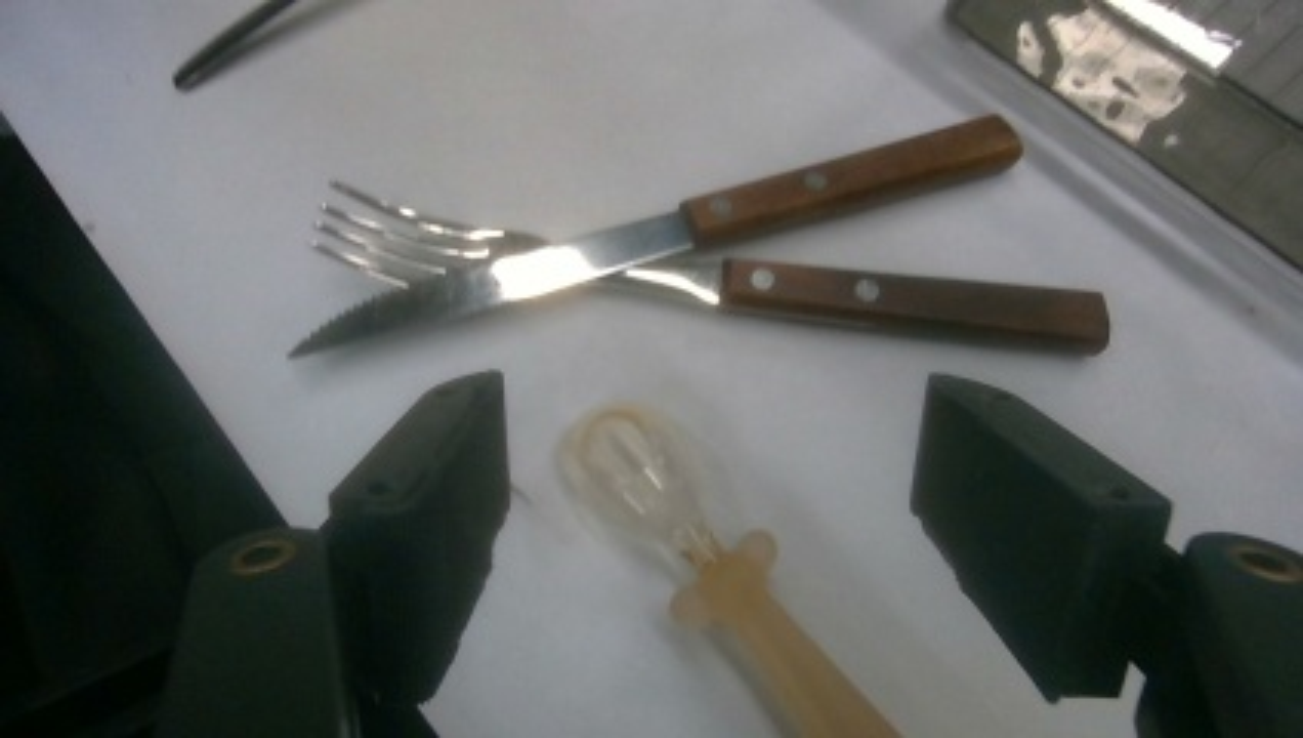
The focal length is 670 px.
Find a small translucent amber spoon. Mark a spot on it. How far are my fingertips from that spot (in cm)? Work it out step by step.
Where the fingertips would meet: at (702, 421), depth: about 11.2 cm
Small translucent amber spoon: at (631, 468), depth: about 16.6 cm
Forward = object depth - fingertip depth = 16.6 - 11.2 = 5.4 cm
Right of the fingertips: about -1.3 cm
Down from the fingertips: about 1.6 cm
Distance = sqrt(forward^2 + right^2 + down^2) = sqrt(5.4^2 + (-1.3)^2 + 1.6^2) = 5.8 cm
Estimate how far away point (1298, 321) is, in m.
0.174
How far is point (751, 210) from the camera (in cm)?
17.7
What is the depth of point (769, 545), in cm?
14.7
